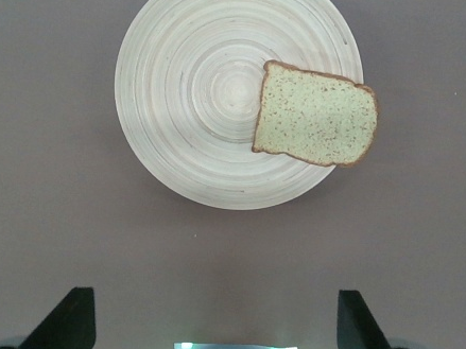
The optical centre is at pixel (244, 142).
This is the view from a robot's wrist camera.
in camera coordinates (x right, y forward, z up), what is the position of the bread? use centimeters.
(8.6, 48.7, 3.4)

